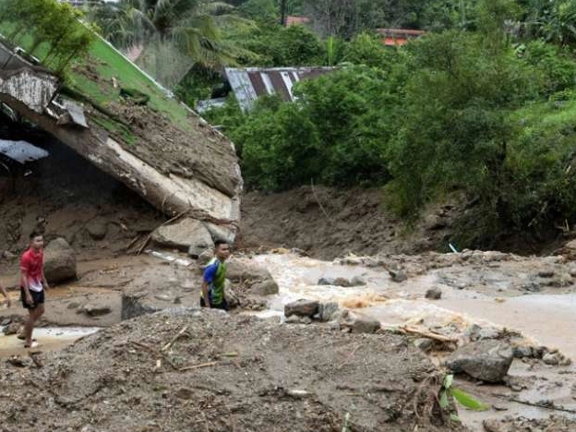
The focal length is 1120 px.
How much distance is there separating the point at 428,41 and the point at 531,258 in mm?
5757

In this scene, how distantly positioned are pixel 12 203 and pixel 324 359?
11693mm

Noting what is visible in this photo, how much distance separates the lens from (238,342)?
7.72m

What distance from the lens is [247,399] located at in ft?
22.9

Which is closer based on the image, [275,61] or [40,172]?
[40,172]

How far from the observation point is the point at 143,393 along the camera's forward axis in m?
7.02

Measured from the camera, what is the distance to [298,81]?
33.7 meters

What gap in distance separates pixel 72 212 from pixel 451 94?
25.5 feet

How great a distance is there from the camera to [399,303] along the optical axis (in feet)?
46.5

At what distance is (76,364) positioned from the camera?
296 inches

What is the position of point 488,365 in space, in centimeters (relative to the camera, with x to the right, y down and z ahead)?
(185, 137, 1030)

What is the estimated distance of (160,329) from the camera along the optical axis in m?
7.83

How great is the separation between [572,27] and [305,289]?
1120 inches

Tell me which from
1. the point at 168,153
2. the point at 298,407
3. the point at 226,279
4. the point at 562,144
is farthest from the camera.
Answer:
the point at 562,144

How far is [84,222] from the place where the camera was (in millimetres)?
17587

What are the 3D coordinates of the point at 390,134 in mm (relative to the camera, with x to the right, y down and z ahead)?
(2499, -1982, 27342)

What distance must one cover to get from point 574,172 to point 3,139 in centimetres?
1117

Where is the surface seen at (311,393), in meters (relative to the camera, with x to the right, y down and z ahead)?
(0.15, 1.12, 7.06)

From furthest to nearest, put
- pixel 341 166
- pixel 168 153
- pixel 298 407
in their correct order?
pixel 341 166, pixel 168 153, pixel 298 407

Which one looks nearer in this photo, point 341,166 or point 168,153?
point 168,153

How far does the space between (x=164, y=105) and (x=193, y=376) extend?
44.8 ft

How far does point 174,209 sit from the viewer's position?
1709cm

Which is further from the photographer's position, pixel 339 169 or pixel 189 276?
pixel 339 169
